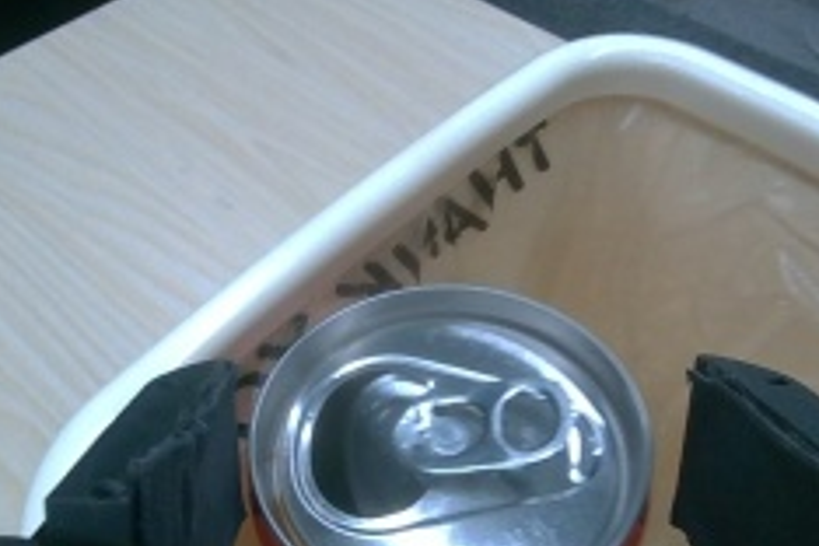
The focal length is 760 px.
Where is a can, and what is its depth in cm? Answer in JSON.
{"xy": [449, 460], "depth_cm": 8.4}
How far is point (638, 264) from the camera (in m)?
0.191
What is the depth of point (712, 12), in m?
1.507
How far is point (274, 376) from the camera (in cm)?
8.8
